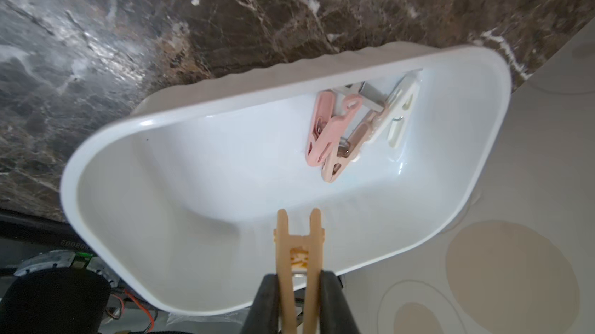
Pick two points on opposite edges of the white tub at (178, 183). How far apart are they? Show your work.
Physical size ≈ 24.5 cm
Edges: (72, 225), (495, 137)
Size in pixels = √((495 - 72)² + (225 - 137)²) = 432 px
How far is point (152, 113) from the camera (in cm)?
9.4
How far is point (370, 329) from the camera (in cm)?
31.8
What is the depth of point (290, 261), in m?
0.095
